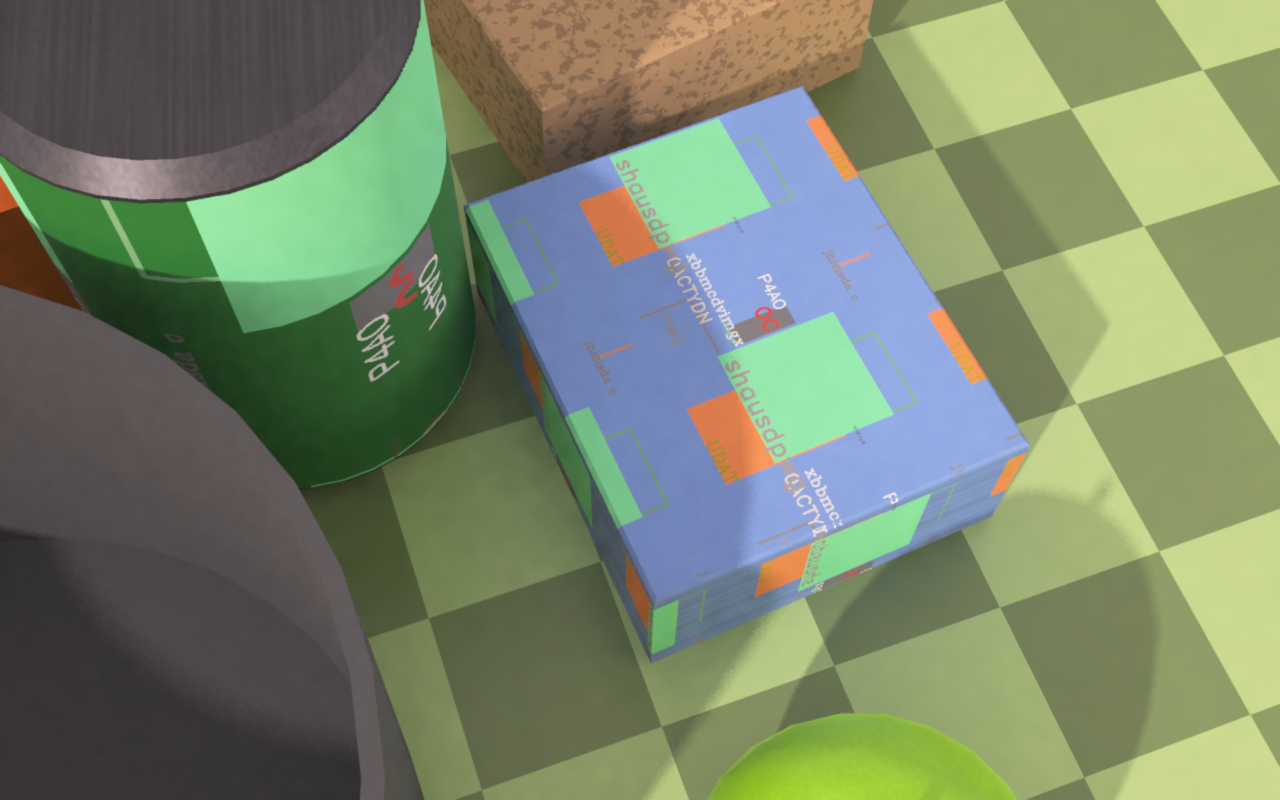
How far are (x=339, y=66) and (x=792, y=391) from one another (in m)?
0.107

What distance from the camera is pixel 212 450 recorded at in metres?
0.230

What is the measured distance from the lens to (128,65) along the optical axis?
225 millimetres

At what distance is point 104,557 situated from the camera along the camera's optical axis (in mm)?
301

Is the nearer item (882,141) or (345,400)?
(345,400)

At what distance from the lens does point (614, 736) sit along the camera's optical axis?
29.0 centimetres

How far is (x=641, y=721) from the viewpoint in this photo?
0.291 m

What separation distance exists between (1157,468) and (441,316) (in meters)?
0.153

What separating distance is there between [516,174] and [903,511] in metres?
0.128

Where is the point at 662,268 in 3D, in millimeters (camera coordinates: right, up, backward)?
(4, 26, -298)

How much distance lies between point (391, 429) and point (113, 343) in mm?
87

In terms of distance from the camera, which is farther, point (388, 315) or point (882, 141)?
point (882, 141)

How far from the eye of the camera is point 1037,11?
0.377 m

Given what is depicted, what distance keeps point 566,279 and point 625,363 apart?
2.2cm

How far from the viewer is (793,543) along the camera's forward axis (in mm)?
272

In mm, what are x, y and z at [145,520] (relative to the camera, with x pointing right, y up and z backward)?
(-95, -23, -288)

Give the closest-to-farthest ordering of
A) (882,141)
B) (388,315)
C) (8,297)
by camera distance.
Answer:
(8,297)
(388,315)
(882,141)

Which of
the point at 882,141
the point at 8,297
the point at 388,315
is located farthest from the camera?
the point at 882,141

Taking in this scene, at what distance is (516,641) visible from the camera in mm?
298

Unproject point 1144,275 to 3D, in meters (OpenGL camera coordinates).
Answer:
(0.114, 0.028, -0.340)

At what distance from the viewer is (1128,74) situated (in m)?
0.368

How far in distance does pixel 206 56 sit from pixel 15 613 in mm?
130

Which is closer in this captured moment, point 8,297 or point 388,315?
point 8,297
